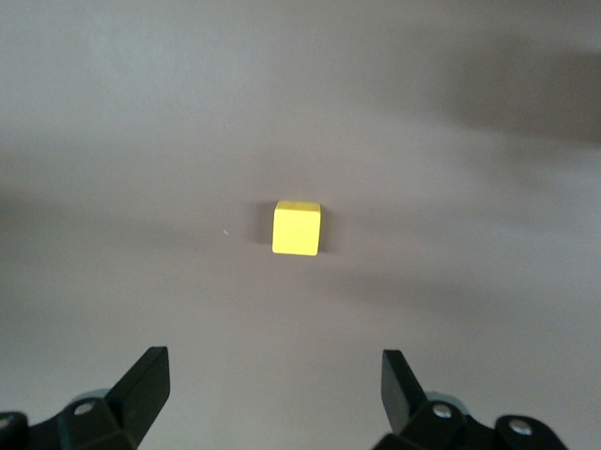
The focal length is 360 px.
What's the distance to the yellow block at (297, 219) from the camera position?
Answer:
38.9 centimetres
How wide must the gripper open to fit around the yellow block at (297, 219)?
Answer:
4.9 centimetres
